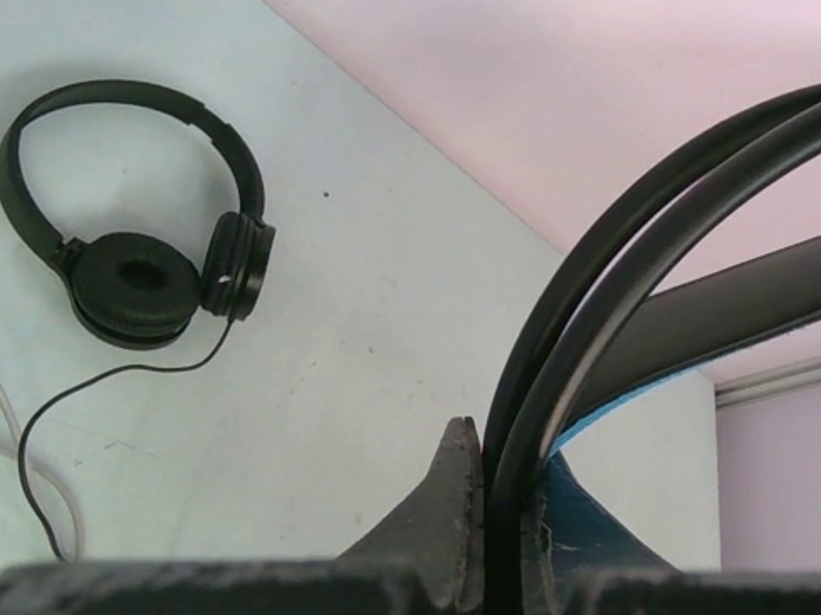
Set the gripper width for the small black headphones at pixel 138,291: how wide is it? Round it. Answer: 16 centimeters, roughly.
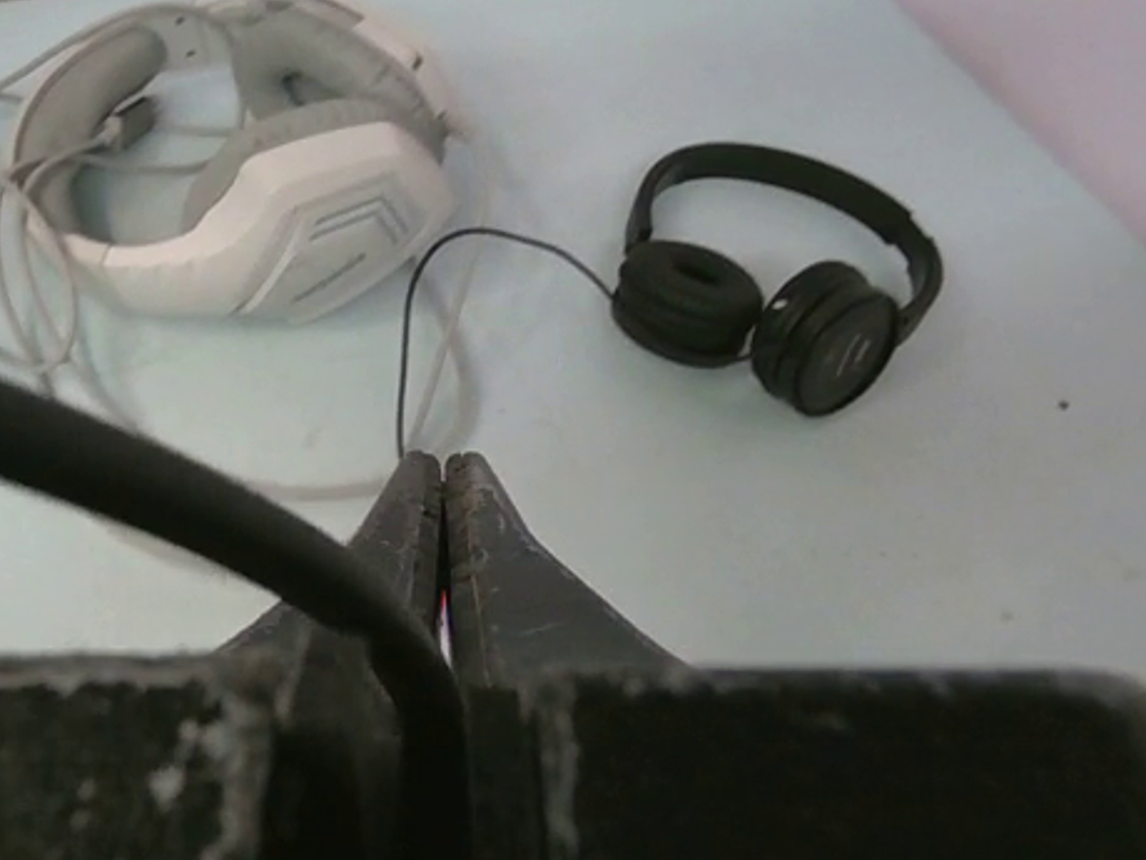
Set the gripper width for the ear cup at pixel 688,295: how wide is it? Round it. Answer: 6 centimeters, roughly.
